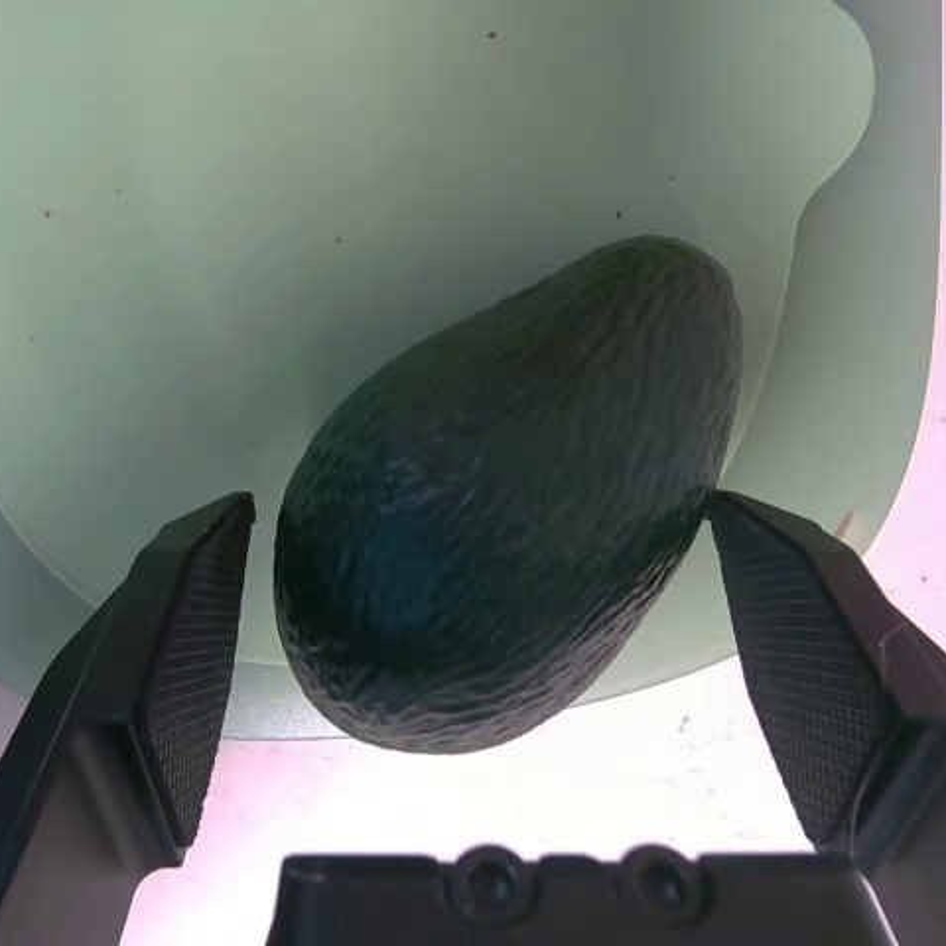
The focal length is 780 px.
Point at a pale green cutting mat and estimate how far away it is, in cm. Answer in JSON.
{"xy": [288, 217], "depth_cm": 13.6}
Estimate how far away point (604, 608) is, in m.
0.109
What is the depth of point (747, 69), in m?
0.130
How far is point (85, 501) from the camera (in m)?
0.147
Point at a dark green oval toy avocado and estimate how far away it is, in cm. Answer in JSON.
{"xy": [507, 493], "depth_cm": 10.1}
